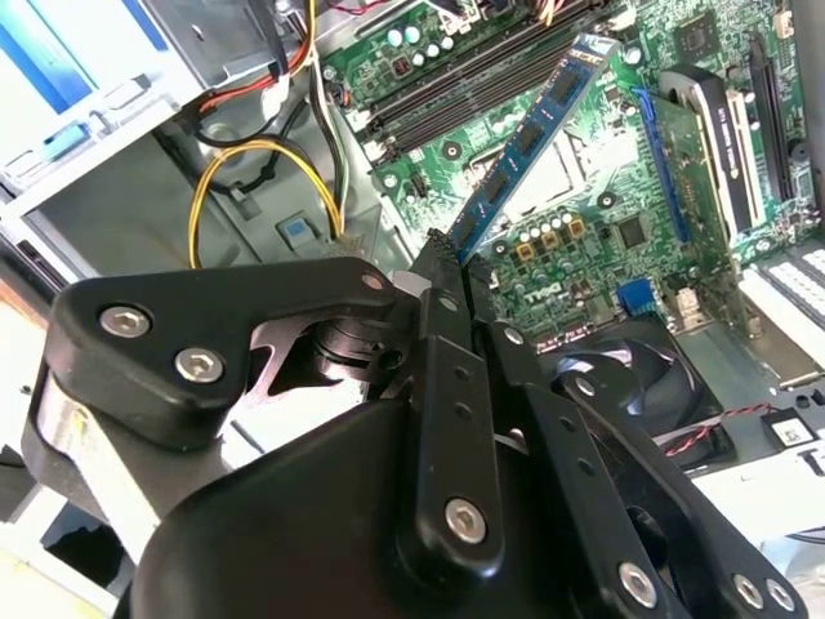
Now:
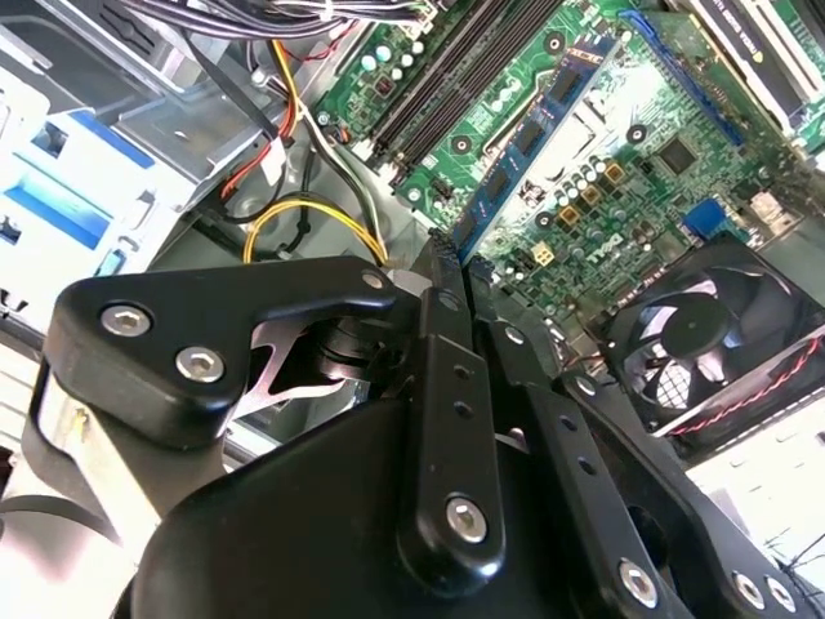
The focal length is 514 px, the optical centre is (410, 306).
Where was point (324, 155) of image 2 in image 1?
[317, 109]
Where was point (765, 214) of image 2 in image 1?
[684, 308]
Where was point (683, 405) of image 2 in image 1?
hidden
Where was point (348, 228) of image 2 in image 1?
[316, 191]
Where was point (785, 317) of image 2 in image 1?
[683, 402]
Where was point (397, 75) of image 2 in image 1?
[418, 61]
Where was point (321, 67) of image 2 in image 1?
[344, 22]
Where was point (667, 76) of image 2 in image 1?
[648, 160]
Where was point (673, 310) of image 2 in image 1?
[589, 367]
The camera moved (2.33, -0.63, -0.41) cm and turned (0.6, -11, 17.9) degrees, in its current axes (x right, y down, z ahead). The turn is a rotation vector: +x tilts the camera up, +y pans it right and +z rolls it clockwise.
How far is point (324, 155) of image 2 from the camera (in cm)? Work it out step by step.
Same point in image 1: (317, 109)
Lens distortion: small
Without the rotation = (317, 109) rotated by (-0.6, 11, -17.9) degrees = (362, 142)
Shift in x = 362 - 324 = 38 px
Pixels from centre = 362 - 410 = -48 px
Depth = (focal length × move right - pixels from centre × move ahead) / shift = (514 × 2.33 - (-48) × (-0.41)) / 38 = (1197.62 - 19.68) / 38 = 1177.94 / 38 = 31.0 cm
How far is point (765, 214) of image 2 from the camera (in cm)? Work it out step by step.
Same point in image 1: (684, 308)
Lens distortion: small
Without the rotation = (684, 308) rotated by (-0.6, 11, -17.9) degrees = (811, 202)
Shift in x = 811 - 765 = 46 px
Pixels from centre = 811 - 410 = 401 px
Depth = (focal length × move right - pixels from centre × move ahead) / shift = (514 × 2.33 - 401 × (-0.41)) / 46 = (1197.62 - (-164.41)) / 46 = 1362.03 / 46 = 29.6 cm
